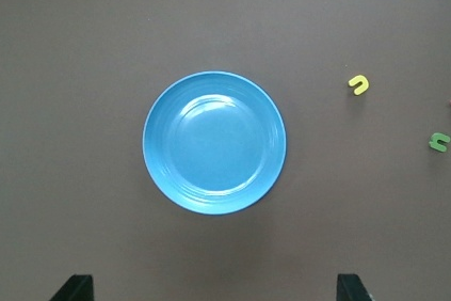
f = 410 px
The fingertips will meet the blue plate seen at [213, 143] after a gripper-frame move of 3 cm left, 0 cm up and 42 cm forward.
